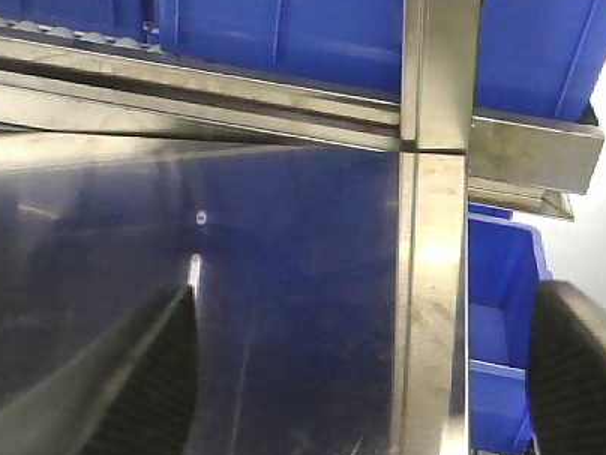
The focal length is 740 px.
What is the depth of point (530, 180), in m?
0.750
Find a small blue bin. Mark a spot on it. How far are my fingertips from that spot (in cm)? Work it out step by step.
Where the fingertips would meet: pixel (362, 337), depth: about 12.0 cm
Small blue bin: pixel (507, 266), depth: about 137.4 cm
Forward = object depth - fingertip depth = 137.4 - 12.0 = 125.4 cm
Right of the fingertips: about 26.9 cm
Down from the fingertips: about 18.2 cm
Distance = sqrt(forward^2 + right^2 + down^2) = sqrt(125.4^2 + 26.9^2 + 18.2^2) = 129.5 cm
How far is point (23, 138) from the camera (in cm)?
69.5
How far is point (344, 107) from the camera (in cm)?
72.1
